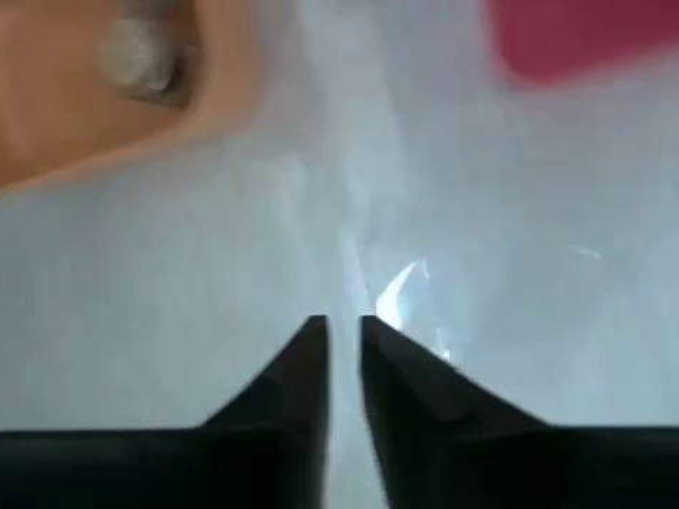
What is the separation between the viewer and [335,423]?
0.29 m

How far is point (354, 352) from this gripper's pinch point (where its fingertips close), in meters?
0.17

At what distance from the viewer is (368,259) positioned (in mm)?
266

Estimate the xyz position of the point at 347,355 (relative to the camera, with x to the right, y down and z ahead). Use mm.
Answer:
(4, 61, 278)

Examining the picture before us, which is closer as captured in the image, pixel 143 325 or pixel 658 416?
pixel 658 416

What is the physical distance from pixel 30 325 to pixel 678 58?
1.406 ft

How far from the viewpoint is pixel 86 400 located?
12.95 inches

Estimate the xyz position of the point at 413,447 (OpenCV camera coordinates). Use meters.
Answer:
(0.011, 0.030, 0.071)

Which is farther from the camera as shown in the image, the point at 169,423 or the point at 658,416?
the point at 169,423

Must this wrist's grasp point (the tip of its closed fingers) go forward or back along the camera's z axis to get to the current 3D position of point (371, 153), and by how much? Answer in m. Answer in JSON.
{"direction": "forward", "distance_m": 0.147}

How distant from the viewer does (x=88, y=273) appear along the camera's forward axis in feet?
1.02

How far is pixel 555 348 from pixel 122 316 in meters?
0.27

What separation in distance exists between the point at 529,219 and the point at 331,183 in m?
0.11

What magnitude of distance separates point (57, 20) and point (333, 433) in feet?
1.04

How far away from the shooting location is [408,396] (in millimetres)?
72

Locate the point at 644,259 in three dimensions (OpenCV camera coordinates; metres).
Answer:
(0.150, 0.003, 0.236)

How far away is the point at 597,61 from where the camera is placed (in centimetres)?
22.4

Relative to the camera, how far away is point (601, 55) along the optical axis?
223 millimetres

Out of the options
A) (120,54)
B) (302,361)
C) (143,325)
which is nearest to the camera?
(302,361)

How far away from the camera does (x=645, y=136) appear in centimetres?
22.8

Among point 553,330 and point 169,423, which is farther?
point 169,423

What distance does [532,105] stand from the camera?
0.24 meters

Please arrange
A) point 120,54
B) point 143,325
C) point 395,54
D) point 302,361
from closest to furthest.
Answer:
1. point 302,361
2. point 395,54
3. point 120,54
4. point 143,325

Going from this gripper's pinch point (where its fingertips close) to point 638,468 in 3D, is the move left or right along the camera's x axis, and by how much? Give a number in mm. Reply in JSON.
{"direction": "right", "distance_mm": 21}

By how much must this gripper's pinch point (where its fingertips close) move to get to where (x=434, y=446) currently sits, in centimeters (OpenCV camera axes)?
(1.0, 0.7, -4.7)

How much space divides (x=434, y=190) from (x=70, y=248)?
0.822 ft

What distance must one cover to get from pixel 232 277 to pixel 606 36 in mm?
233
